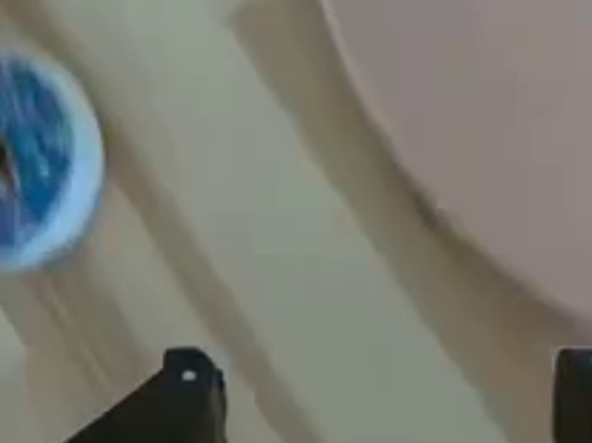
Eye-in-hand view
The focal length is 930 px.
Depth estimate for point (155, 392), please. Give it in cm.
9.4
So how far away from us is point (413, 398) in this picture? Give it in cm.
20.4
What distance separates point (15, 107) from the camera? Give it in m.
0.208
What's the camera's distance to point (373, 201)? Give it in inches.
8.0
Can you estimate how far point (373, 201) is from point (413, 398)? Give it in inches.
1.7
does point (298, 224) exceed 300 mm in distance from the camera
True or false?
False.
